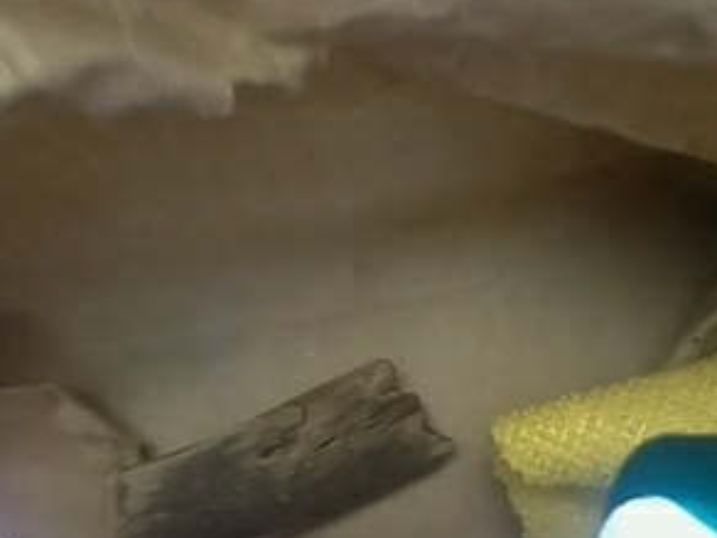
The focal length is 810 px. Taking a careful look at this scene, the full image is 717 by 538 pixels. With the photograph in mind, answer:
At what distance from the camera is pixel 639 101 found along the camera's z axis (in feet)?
0.345

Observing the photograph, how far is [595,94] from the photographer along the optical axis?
106mm

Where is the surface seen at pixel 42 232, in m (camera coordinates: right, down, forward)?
(-0.059, -0.007, 0.147)

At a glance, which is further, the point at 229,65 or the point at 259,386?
the point at 259,386

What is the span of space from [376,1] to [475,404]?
9.9cm

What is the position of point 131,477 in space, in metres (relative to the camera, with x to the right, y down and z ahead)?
(-0.039, 0.036, 0.139)

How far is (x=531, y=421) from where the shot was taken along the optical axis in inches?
4.87

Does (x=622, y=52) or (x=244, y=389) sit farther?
(x=244, y=389)

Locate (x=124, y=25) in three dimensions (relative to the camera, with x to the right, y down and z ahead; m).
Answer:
(-0.022, -0.023, 0.075)

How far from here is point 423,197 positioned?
0.527 feet

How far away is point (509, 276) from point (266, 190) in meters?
0.052

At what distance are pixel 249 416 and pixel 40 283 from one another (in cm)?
4.8

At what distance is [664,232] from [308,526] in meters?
0.092

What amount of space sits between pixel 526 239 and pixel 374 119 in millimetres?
42

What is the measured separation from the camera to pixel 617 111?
0.360 feet

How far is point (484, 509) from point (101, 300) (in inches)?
3.34

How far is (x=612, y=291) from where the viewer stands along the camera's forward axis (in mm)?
167

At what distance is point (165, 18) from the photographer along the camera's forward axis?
0.251ft

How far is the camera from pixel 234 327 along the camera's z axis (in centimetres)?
16.1

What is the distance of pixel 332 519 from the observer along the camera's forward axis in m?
0.158

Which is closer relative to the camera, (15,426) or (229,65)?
(229,65)
